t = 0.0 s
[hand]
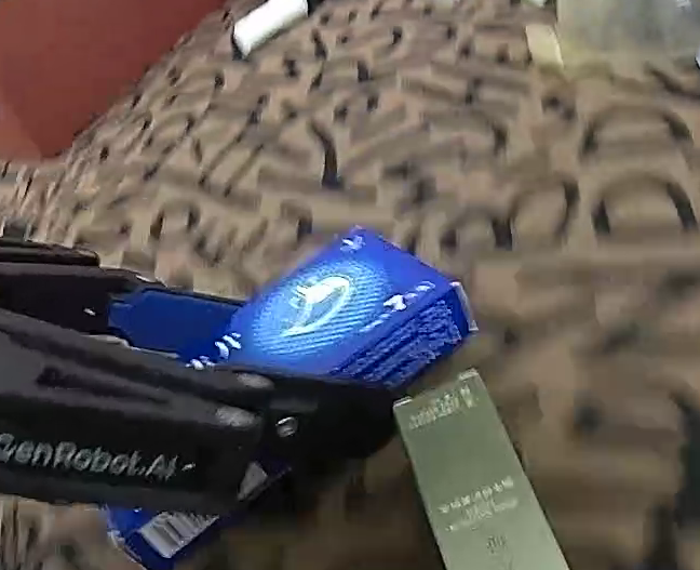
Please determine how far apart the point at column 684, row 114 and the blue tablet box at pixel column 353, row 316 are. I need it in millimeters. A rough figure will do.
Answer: 144 millimeters
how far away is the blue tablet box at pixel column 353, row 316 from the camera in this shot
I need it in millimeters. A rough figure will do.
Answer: 213 millimeters
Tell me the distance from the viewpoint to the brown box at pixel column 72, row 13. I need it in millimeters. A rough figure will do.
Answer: 461 millimeters
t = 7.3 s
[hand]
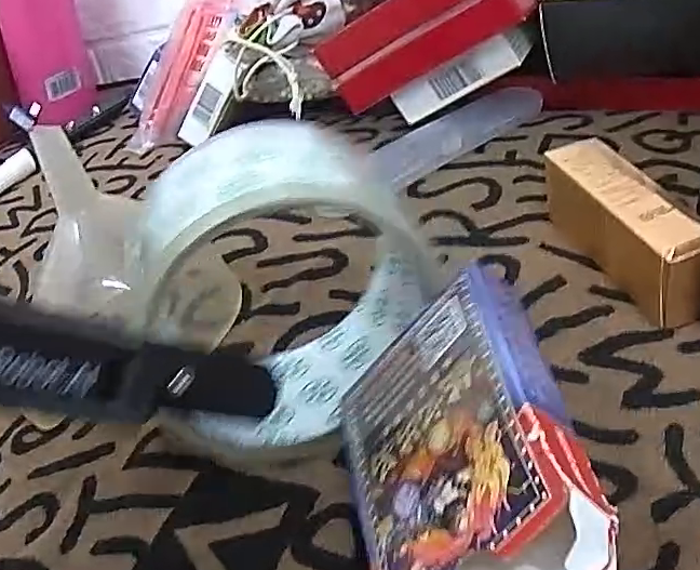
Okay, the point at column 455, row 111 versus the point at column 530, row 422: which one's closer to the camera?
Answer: The point at column 530, row 422
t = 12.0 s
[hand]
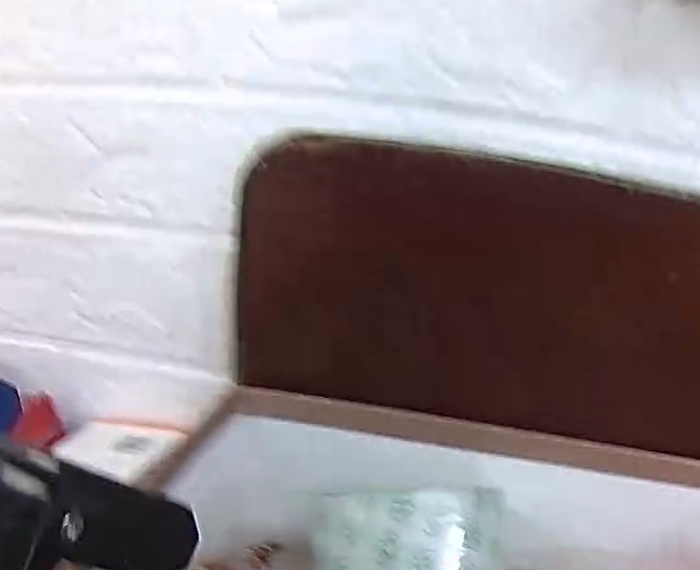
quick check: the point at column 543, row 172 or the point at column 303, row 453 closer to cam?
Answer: The point at column 543, row 172
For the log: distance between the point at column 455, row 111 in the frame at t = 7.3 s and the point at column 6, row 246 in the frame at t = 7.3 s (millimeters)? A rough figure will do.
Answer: 268 millimeters
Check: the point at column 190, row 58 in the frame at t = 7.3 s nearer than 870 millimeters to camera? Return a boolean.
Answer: True
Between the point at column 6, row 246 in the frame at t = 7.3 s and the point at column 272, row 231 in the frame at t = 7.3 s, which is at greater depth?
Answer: The point at column 6, row 246 in the frame at t = 7.3 s
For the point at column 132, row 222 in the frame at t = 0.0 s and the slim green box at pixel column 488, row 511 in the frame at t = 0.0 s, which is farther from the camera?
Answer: The point at column 132, row 222 in the frame at t = 0.0 s
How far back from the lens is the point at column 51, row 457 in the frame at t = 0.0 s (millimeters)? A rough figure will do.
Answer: 134 millimeters
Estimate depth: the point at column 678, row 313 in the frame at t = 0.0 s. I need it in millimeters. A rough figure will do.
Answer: 203 millimeters
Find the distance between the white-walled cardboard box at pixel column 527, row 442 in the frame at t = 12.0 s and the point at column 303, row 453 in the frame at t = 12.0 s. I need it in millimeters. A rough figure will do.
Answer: 116 millimeters
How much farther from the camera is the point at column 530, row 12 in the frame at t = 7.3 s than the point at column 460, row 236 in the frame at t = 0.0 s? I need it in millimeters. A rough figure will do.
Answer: 91 millimeters
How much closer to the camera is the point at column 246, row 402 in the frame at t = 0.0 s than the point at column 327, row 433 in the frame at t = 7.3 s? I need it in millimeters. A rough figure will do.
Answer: 71 millimeters
